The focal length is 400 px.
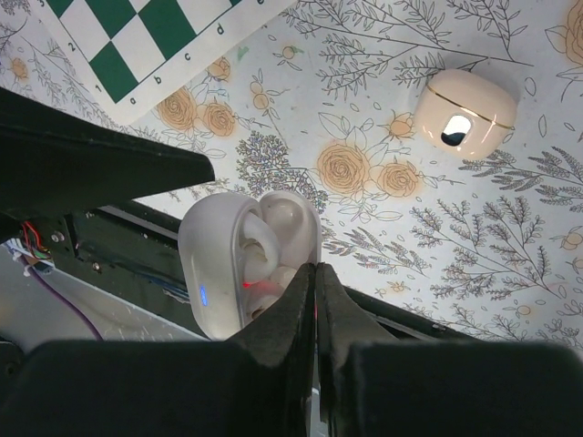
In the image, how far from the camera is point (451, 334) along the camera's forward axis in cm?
32.5

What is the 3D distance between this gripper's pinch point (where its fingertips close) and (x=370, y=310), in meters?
0.219

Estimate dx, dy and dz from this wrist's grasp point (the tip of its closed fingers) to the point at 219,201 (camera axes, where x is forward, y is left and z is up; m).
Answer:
(-0.019, 0.032, 0.025)

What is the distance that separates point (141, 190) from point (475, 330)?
0.921 feet

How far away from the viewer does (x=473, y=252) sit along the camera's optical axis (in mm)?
279

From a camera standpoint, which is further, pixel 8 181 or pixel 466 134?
pixel 466 134

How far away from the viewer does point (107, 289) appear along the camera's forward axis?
0.510 metres

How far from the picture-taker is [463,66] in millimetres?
224

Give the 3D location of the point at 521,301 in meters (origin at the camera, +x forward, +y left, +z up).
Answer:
(0.281, -0.172, -0.062)

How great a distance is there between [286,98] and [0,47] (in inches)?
11.39

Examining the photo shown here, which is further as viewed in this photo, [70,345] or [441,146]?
[441,146]

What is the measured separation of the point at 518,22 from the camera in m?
0.202

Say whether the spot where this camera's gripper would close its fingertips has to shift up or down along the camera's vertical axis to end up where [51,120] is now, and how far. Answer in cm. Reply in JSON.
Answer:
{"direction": "up", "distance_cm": 4.8}

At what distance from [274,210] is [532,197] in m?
0.193

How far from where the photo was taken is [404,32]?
9.00 inches

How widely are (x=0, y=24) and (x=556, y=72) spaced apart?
43.9cm

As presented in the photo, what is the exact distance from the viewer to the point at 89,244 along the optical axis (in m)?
0.477

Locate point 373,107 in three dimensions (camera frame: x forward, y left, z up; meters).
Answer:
(0.259, -0.055, 0.073)

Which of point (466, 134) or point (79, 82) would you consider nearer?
point (466, 134)

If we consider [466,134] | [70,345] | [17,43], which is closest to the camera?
[70,345]

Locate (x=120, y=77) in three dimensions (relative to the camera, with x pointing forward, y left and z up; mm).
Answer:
(334, 140, 116)

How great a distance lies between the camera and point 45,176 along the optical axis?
0.129 metres

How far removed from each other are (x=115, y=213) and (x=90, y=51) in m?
0.171

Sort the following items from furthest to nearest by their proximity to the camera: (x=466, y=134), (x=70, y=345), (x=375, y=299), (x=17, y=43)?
(x=17, y=43)
(x=375, y=299)
(x=466, y=134)
(x=70, y=345)

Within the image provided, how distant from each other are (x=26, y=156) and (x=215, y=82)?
20.2 centimetres

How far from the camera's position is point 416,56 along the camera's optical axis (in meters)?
0.232

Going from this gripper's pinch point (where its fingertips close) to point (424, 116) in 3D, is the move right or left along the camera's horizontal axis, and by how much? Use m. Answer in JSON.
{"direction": "right", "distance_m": 0.069}
